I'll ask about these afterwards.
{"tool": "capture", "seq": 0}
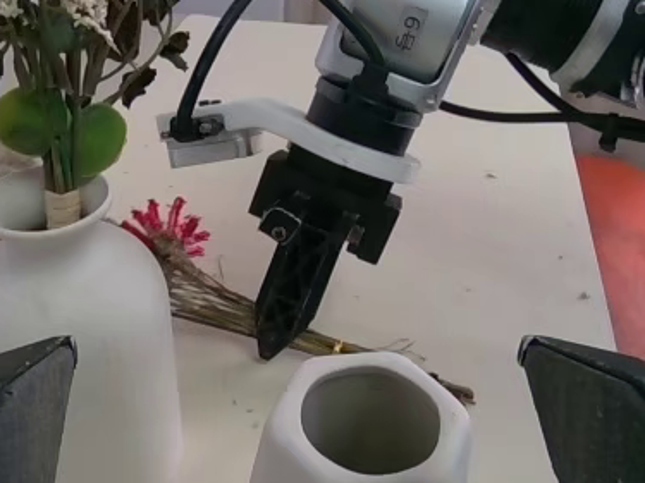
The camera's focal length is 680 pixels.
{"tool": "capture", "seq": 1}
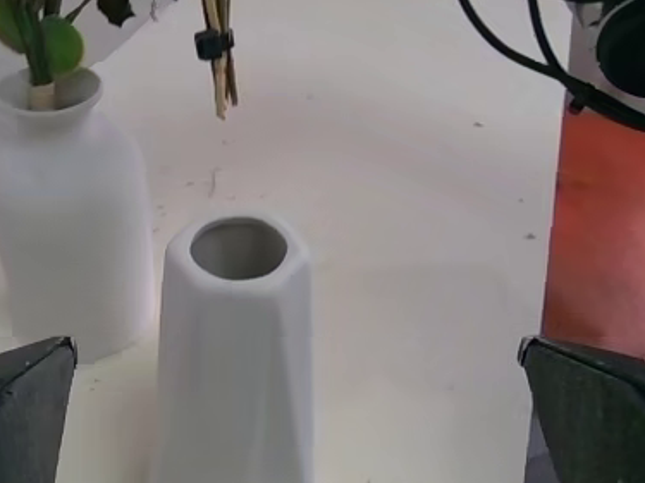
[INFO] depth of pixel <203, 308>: 191 mm
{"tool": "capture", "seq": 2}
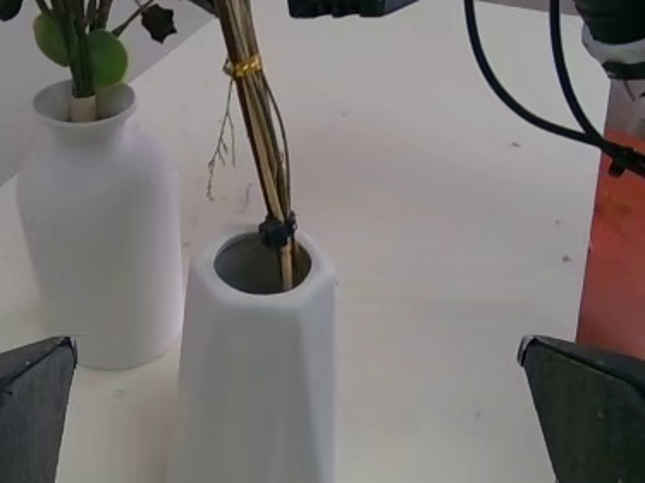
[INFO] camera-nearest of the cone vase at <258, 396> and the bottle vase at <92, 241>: the cone vase
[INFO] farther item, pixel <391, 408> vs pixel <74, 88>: pixel <391, 408>
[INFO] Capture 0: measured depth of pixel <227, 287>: 387 mm
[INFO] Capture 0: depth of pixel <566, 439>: 92 mm
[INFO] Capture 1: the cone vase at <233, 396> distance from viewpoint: 205 mm
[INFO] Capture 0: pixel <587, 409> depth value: 86 mm
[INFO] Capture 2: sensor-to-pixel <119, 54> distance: 279 mm
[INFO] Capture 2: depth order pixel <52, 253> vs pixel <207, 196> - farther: pixel <207, 196>
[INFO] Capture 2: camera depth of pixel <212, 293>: 193 mm
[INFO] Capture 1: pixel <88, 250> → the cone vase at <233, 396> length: 127 mm
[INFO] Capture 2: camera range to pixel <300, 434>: 214 mm
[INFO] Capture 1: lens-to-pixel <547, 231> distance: 452 mm
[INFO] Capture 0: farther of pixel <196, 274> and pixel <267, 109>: pixel <196, 274>
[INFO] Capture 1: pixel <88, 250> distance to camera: 295 mm
